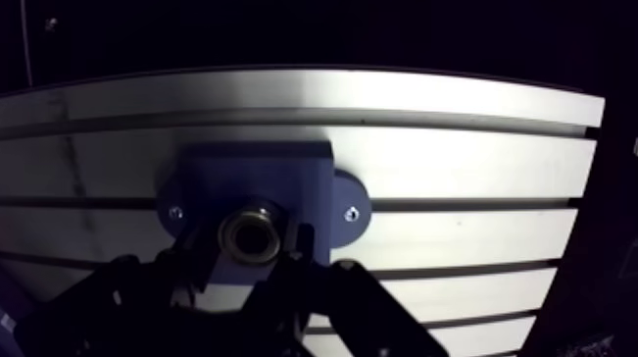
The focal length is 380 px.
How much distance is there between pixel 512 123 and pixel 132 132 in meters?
0.215

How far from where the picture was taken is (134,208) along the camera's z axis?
208mm

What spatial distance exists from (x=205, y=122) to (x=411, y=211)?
0.125 metres

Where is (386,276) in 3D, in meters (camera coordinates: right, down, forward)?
(0.044, 0.063, 0.235)

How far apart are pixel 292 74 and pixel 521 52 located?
0.129 metres

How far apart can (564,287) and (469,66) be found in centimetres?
181.4

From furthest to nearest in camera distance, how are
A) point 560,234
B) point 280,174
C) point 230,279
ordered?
point 560,234, point 230,279, point 280,174

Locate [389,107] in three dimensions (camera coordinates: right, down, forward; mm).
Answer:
(36, -36, 187)

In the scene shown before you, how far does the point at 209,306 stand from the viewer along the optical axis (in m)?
0.236

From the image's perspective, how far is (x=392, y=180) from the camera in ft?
0.666

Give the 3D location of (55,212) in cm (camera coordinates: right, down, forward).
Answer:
(-17.7, 2.1, 20.6)

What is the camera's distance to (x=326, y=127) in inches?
7.52

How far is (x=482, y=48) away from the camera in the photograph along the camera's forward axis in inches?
7.10

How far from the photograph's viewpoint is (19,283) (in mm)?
233

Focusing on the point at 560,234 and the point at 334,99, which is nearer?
the point at 334,99

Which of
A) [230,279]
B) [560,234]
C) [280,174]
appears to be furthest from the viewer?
[560,234]

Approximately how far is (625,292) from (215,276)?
239.8 centimetres

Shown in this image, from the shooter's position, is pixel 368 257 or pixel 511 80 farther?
pixel 368 257

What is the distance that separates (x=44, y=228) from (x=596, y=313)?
237.3 centimetres

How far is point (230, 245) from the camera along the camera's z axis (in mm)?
175

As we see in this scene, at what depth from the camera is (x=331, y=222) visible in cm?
18.7

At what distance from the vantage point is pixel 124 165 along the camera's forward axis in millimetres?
195
